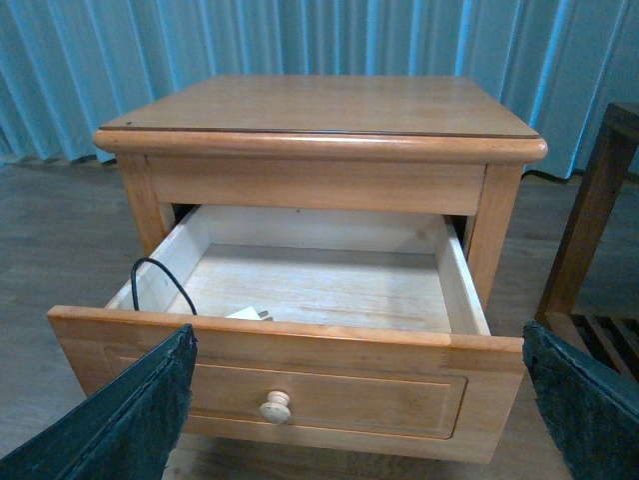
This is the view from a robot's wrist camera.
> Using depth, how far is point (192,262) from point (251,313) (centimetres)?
14.9 cm
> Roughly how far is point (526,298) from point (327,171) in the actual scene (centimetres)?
72.3 cm
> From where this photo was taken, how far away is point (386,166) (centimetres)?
41.3 cm
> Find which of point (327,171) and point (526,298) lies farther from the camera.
Point (526,298)
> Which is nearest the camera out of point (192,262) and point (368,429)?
Point (368,429)
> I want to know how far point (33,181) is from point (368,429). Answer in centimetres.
183.4 cm
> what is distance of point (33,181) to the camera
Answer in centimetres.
163.1 cm
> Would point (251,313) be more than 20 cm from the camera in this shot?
Yes
